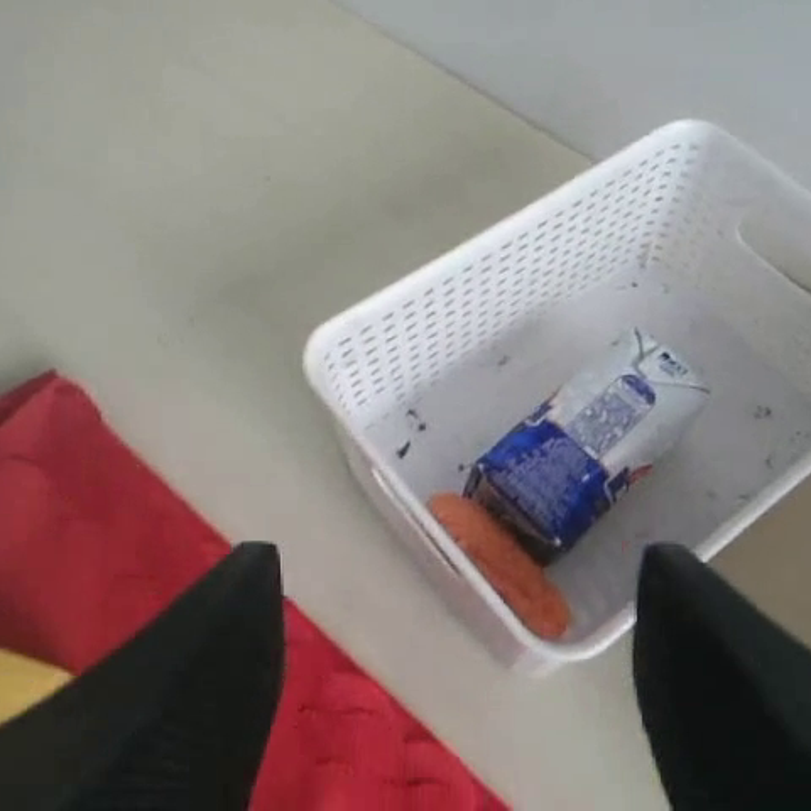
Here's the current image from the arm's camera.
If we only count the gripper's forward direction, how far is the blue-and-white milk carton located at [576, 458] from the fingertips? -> About 18.5 cm.
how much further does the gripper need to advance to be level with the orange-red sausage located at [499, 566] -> About 17.2 cm.
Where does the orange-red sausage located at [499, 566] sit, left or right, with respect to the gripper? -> Right.
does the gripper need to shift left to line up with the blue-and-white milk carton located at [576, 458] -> No.
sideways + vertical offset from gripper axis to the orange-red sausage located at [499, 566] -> 1.7 cm right and 10.8 cm down.
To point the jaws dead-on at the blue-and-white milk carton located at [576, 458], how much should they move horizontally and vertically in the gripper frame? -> 4.6 cm right and 6.9 cm down.
